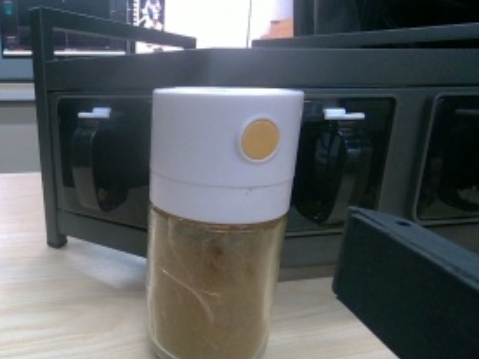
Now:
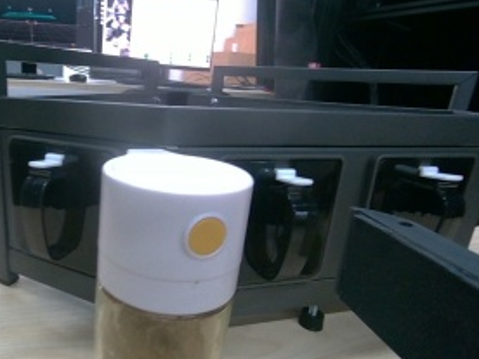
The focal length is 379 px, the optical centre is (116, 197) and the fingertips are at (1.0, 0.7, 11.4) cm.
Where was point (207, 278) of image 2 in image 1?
[261, 184]
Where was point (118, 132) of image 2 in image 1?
[164, 80]
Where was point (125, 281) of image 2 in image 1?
[179, 194]
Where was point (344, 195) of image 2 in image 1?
[399, 136]
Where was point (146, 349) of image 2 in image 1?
[201, 263]
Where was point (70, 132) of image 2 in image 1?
[116, 86]
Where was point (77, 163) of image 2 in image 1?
[123, 117]
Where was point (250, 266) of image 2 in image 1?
[297, 210]
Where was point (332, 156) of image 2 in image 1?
[384, 95]
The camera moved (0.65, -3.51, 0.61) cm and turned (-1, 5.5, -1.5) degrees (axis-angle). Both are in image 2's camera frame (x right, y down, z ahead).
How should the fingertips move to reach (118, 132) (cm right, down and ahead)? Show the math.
In image 1: (164, 80)
Lens distortion: small
Without the rotation = (164, 80) rotated by (1, -5.5, 1.5) degrees = (131, 74)
Disparity in y = 74 − 132 = -58 px
Pixels from centre = 74 − 197 = -123 px
Depth = (focal length × move down − pixels from centre × move ahead) ÷ disparity = (379 × (-3.51) − (-123) × 0.61) ÷ (-58) = (-1330.29 − (-75.03)) ÷ (-58) = -1255.26 ÷ (-58) = 21.6 cm
Right of the camera = (x − centre x) × depth ÷ focal length = (118 − 116) × 21.6 ÷ 379 = 0.1 cm
Down from the camera = (y − centre y) × depth ÷ focal length = (132 − 197) × 21.6 ÷ 379 = -3.7 cm
Offset = (right, down, depth) − fingertips = (0.1, -3.7, 21.6) − (1.0, 0.7, 11.4) = (-0.9, -4.4, 10.2) cm
Between the fingers? no
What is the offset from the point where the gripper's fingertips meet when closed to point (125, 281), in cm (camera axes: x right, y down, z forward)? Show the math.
In image 1: (179, 194)
Lens distortion: small
Without the rotation = (179, 194) rotated by (1, -5.5, 1.5) degrees = (142, 189)
Disparity in y = 189 − 281 = -92 px
Pixels from centre = 189 − 197 = -8 px
Depth = (focal length × move down − pixels from centre × move ahead) ÷ disparity = (379 × (-3.51) − (-8) × 0.61) ÷ (-92) = (-1330.29 − (-4.88)) ÷ (-92) = -1325.41 ÷ (-92) = 14.4 cm
Right of the camera = (x − centre x) × depth ÷ focal length = (125 − 116) × 14.4 ÷ 379 = 0.3 cm
Down from the camera = (y − centre y) × depth ÷ focal length = (281 − 197) × 14.4 ÷ 379 = 3.2 cm
Offset = (right, down, depth) − fingertips = (0.3, 3.2, 14.4) − (1.0, 0.7, 11.4) = (-0.7, 2.5, 3.0) cm
Between the fingers? no
